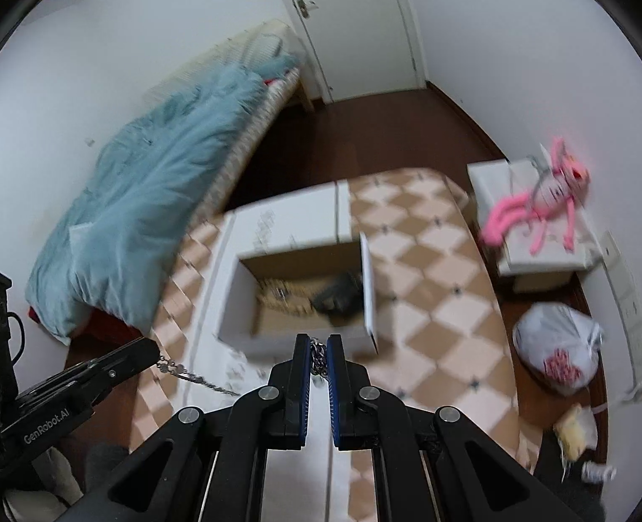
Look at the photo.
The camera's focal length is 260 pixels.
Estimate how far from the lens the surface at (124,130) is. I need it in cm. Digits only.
143.0
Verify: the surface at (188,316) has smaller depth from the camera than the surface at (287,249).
Nope.
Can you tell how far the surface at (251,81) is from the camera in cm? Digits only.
108.7
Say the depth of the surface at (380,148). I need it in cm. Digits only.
134.9
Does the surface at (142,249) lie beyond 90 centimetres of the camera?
Nope.
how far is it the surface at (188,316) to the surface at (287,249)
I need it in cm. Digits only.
22.9
